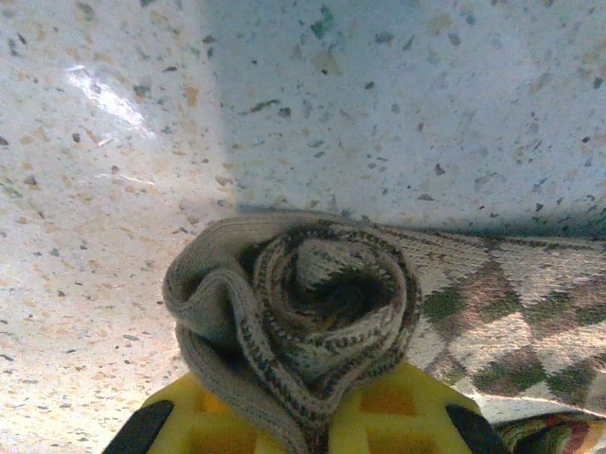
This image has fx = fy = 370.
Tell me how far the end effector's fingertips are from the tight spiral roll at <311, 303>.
roughly 0.8 in
